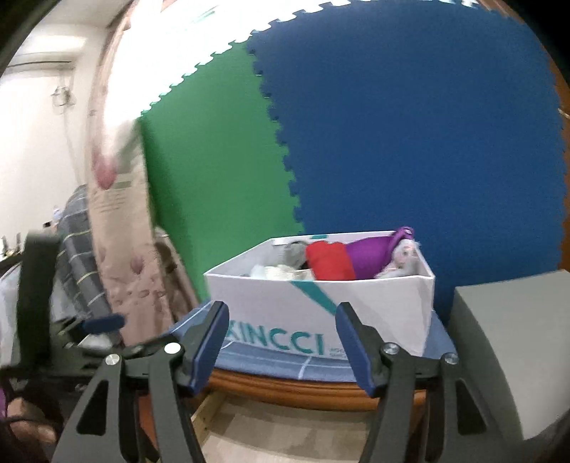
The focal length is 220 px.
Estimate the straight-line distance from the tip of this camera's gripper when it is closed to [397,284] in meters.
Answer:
0.118

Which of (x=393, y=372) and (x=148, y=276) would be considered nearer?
(x=393, y=372)

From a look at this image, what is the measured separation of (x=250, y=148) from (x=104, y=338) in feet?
3.678

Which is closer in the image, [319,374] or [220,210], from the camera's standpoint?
[319,374]

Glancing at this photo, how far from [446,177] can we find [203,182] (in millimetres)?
740

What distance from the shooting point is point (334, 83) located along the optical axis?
0.434m

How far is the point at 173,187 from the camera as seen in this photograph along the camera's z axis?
2.524 feet

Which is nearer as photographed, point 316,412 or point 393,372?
point 393,372

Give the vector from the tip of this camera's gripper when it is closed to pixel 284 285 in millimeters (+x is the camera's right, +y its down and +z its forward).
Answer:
(3, 6, 97)

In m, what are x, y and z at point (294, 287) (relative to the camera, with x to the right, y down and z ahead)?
(0.014, 0.044, 0.222)

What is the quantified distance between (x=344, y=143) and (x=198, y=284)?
72.8cm

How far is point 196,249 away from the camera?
804 mm

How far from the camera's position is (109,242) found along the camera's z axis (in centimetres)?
60.9

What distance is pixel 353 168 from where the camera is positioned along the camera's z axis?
504 mm

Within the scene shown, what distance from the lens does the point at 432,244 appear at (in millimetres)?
468

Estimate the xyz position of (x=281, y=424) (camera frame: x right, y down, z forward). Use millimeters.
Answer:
(2, 362, 329)

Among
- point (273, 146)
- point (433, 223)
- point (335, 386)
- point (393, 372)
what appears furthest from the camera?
point (273, 146)

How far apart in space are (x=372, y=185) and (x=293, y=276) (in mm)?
355

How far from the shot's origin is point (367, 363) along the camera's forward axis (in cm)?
7.1

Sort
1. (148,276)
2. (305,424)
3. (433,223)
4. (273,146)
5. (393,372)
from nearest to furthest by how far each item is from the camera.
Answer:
(393,372) → (305,424) → (433,223) → (273,146) → (148,276)

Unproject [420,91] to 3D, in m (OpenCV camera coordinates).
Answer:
(0.345, -0.379, 0.351)

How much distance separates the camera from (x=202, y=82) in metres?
0.557

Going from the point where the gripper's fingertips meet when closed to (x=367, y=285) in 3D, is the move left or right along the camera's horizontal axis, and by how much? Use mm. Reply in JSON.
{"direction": "right", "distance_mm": 79}

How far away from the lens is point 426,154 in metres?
0.411

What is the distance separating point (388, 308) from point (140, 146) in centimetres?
96.6

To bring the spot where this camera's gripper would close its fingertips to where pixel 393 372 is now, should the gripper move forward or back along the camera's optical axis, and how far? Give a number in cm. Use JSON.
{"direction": "back", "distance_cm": 6.7}

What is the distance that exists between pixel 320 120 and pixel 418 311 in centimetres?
49.8
